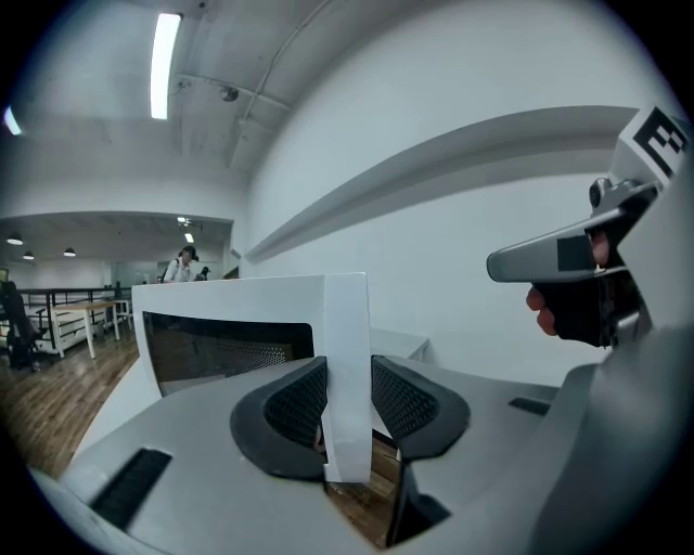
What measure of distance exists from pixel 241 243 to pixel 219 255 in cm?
434.6

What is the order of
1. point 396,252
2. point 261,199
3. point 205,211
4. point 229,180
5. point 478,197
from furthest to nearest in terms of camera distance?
1. point 229,180
2. point 205,211
3. point 261,199
4. point 396,252
5. point 478,197

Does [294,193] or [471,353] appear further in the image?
[294,193]

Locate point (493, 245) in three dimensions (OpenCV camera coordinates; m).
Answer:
(0.488, -0.100, 0.438)

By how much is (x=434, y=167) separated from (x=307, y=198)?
2.381 feet

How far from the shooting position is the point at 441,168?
53.9cm

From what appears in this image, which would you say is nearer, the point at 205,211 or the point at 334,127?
the point at 334,127

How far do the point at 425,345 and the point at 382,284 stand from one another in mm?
331

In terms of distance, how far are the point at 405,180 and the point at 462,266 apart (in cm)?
44.8

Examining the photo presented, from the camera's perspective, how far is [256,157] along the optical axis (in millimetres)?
2077

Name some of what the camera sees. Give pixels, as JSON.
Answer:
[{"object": "microwave door", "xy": [345, 369]}]

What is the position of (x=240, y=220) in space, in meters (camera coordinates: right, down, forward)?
(-1.811, -0.918, 2.368)

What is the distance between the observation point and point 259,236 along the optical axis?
167.5 cm

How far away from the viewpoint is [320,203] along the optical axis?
0.91 meters

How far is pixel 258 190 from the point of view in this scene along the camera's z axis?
184.6 centimetres

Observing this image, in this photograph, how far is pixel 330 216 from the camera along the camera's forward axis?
1.03 m

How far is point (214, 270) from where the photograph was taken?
5.32m

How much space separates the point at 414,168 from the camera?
596 mm
